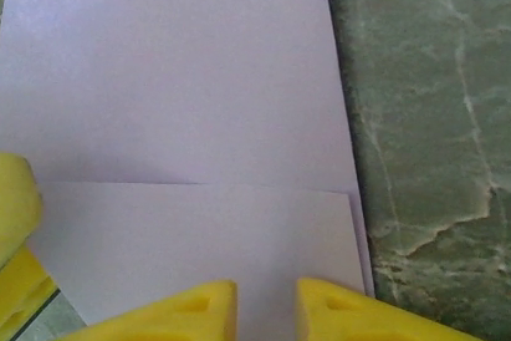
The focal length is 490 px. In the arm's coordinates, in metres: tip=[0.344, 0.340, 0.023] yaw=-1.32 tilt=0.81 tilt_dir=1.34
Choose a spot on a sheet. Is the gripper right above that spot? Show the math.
Sheet: pixel (163, 11)
Spot straight below the gripper: (280, 296)
Offset right in the image ≈ -0.036 m
Offset up in the image ≈ 0.058 m
Image right, in the arm's axes = (cos(yaw), sin(yaw)) = (cos(-1.32), sin(-1.32)) = (0.248, -0.969)
Image up, in the arm's axes = (-sin(yaw), cos(yaw)) = (0.969, 0.248)
Move = offset right × image right + offset up × image up = -0.036 × (0.248, -0.969) + 0.058 × (0.969, 0.248) = (0.047, 0.049) m
Target = tip + move = (0.344, 0.340) + (0.047, 0.049) = (0.391, 0.389) m
Length of the move = √(0.047² + 0.049²) = 0.068 m
Lined up (within 0.02 m)? 0.068 ≥ 0.02, so no
